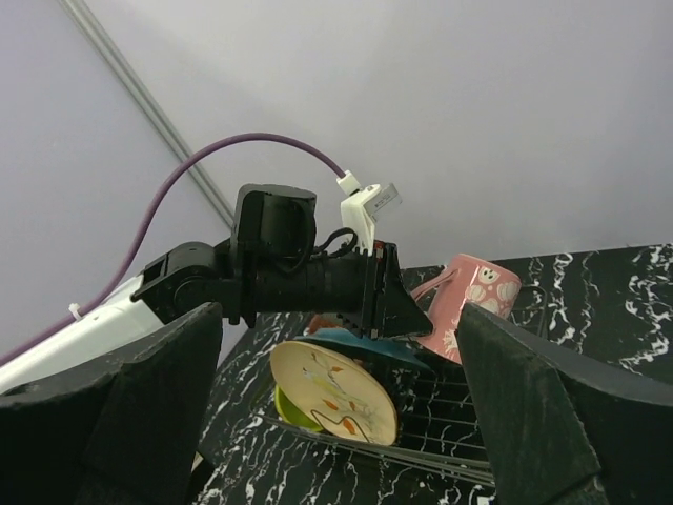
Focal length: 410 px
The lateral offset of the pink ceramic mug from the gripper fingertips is 0.147 m right.
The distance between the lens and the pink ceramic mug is 0.457 m.
